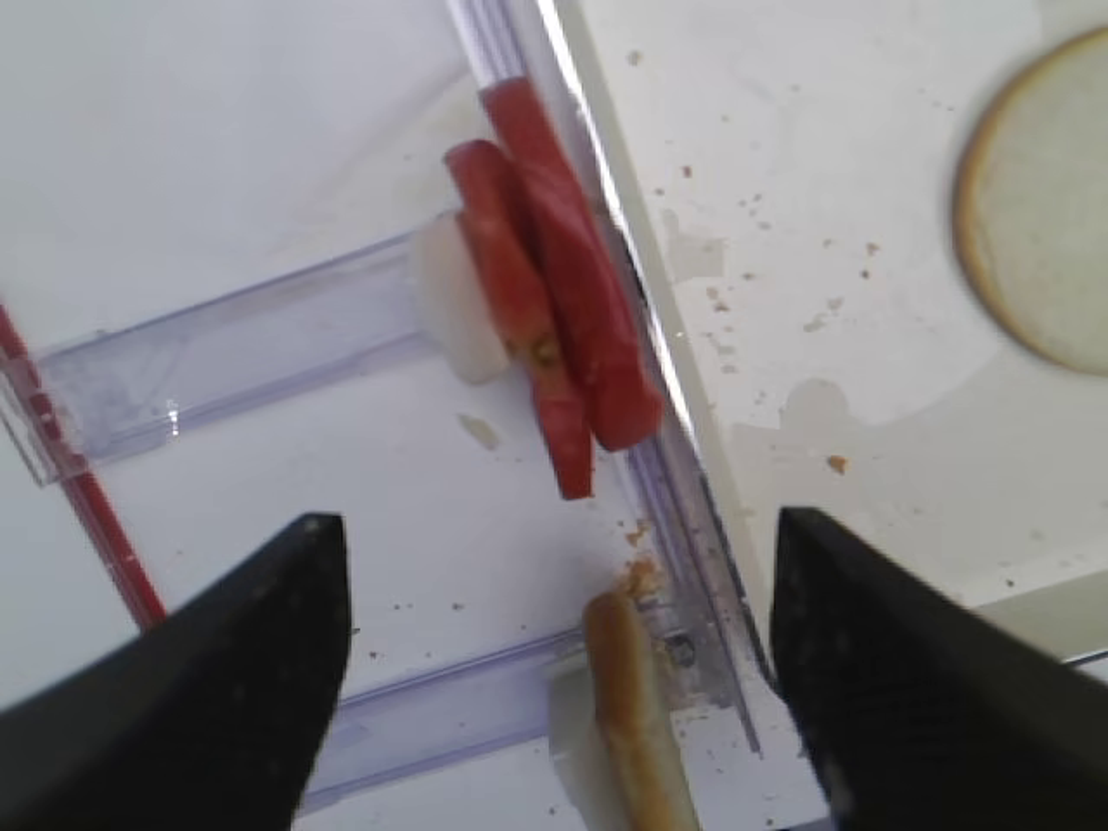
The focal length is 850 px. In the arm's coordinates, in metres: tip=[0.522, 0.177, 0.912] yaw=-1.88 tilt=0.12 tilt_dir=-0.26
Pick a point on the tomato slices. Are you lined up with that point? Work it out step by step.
Tomato slices: at (554, 345)
Going straight down, the gripper lands at: (558, 407)
Offset right in the image ≈ -0.001 m
Offset up in the image ≈ 0.016 m
Image right, in the arm's axes = (cos(yaw), sin(yaw)) = (cos(-1.88), sin(-1.88)) = (-0.304, -0.953)
Image up, in the arm's axes = (-sin(yaw), cos(yaw)) = (0.953, -0.304)
Move = offset right · image right + offset up · image up = -0.001 · (-0.304, -0.953) + 0.016 · (0.953, -0.304) = (0.016, -0.004) m
Target = tip + move = (0.522, 0.177) + (0.016, -0.004) = (0.538, 0.173) m
Length of the move = √(0.016² + (-0.004)²) = 0.016 m
Lined up (within 0.02 m)? 0.016 < 0.02, so yes
